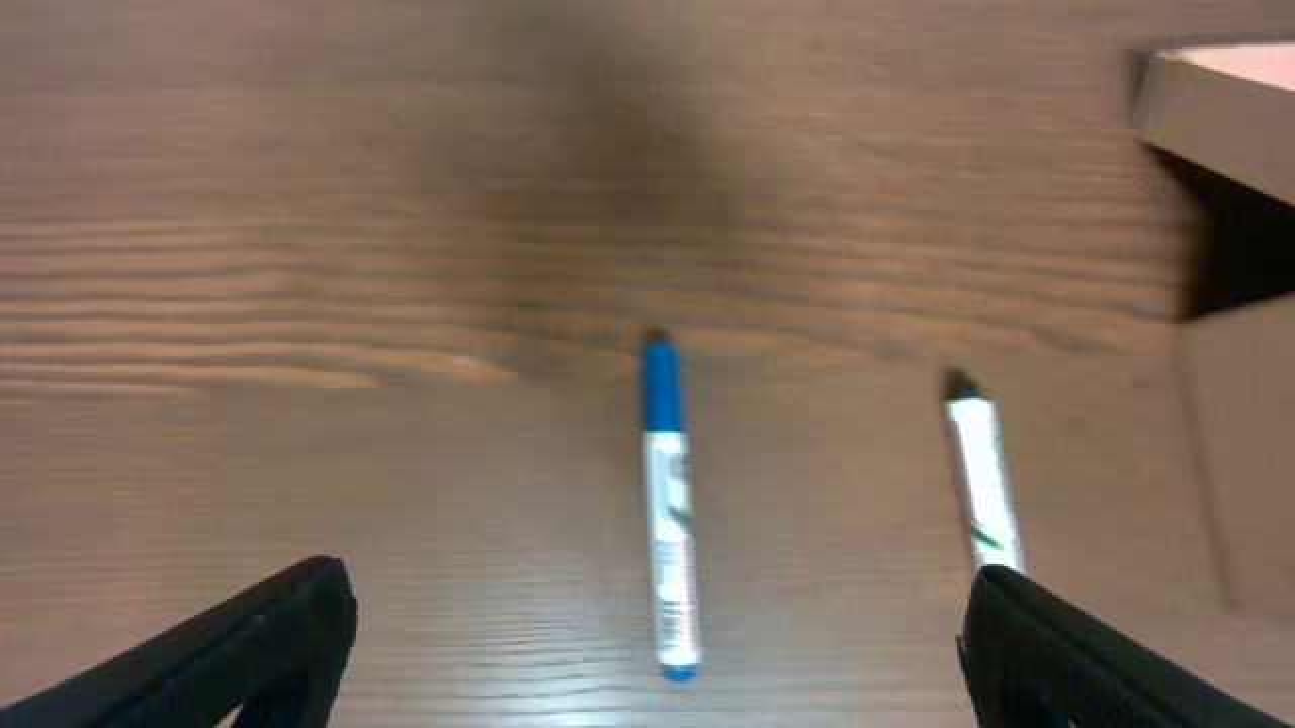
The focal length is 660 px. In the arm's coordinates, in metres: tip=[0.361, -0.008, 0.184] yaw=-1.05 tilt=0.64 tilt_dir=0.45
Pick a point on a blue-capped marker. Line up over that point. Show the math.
Blue-capped marker: pixel (662, 393)
Where the gripper would land: (625, 521)
Offset right in the image: about 0.015 m
Offset up in the image: about 0.055 m
Image right, in the arm's axes = (cos(yaw), sin(yaw)) = (cos(-1.05), sin(-1.05)) = (0.498, -0.867)
Image up, in the arm's axes = (-sin(yaw), cos(yaw)) = (0.867, 0.498)
Move = offset right * image right + offset up * image up = 0.015 * (0.498, -0.867) + 0.055 * (0.867, 0.498) = (0.055, 0.014) m
Goal = tip + move = (0.361, -0.008) + (0.055, 0.014) = (0.416, 0.006) m
Length of the move = sqrt(0.055^2 + 0.014^2) = 0.057 m
Lined up before moving (within 0.02 m)? 0.057 >= 0.02, so no
